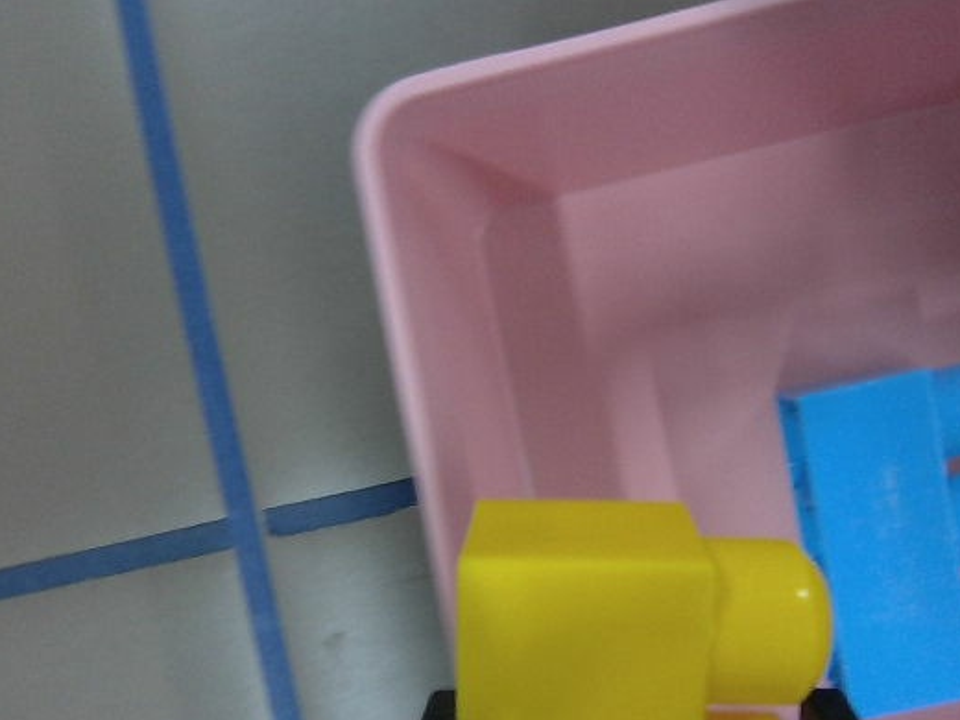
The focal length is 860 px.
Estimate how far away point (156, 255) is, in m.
0.29
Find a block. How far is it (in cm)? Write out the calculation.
Location: (894, 523)
Opposite edges: (883, 377), (941, 702)
Apparent span = sqrt((941 - 883)^2 + (702 - 377)^2) = 330 px
Real span: about 9.8 cm
Distance = focal length * real span / apparent span = 860 * 9.8 / 330 = 25.5 cm
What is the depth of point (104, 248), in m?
0.29
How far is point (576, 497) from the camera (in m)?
0.29
